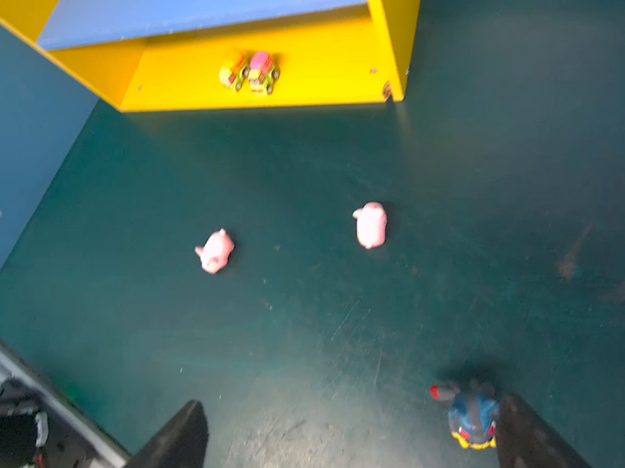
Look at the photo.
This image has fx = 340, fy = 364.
1. hmm, the pig at (x=214, y=252)... left of my hand or right?
left
2. In which lateral direction, left or right, does the blue-hooded yellow figurine sit relative to the gripper?
right
3. If the hand keeps moving straight where it points, how far until the fingertips are level with the pig at (x=214, y=252)? [cm]
29.2
4. What's the z-distance of the blue-hooded yellow figurine from the camera? [cm]
24.2
